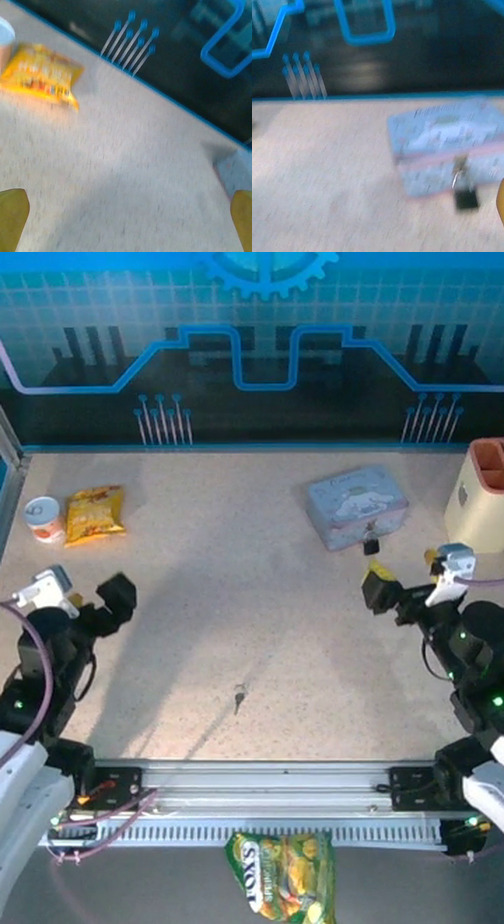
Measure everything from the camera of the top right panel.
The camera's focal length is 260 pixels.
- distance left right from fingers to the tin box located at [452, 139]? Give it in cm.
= right by 12.5
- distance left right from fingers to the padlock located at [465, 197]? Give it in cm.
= right by 13.8
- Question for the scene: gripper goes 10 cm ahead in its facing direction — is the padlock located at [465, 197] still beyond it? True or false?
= true
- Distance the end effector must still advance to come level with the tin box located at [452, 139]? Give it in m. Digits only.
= 0.238
